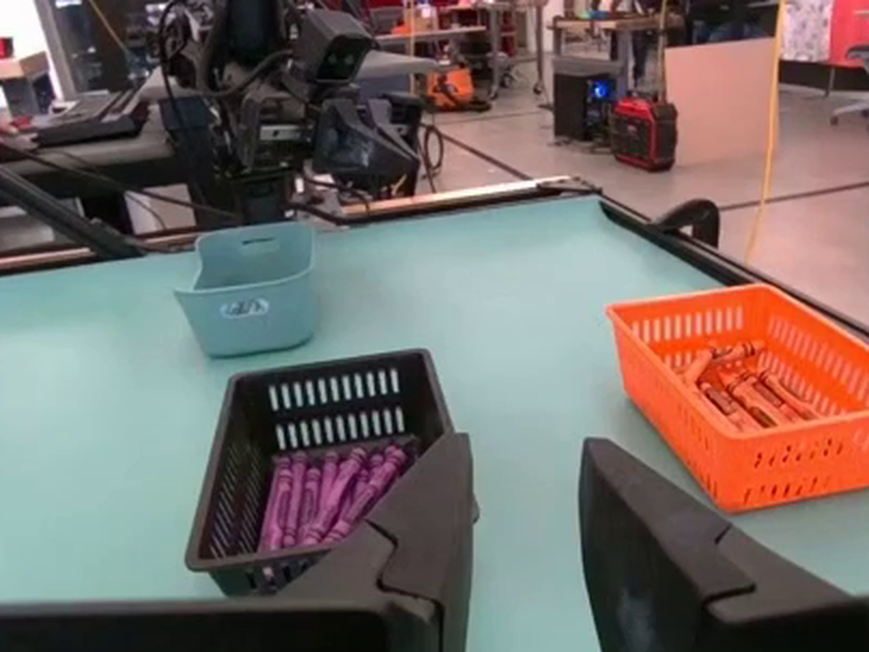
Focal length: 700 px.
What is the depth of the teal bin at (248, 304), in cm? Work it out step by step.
True span ≈ 9.6 cm
Edges: (178, 298), (310, 283)
Span in pixels = √((310 - 178)² + (298 - 283)²) = 133 px
Depth = focal length · true span / span in pixels = 700 · 9.6 / 133 = 50.5 cm
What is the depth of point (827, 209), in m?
3.127
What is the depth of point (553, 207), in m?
0.811
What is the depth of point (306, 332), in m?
0.541
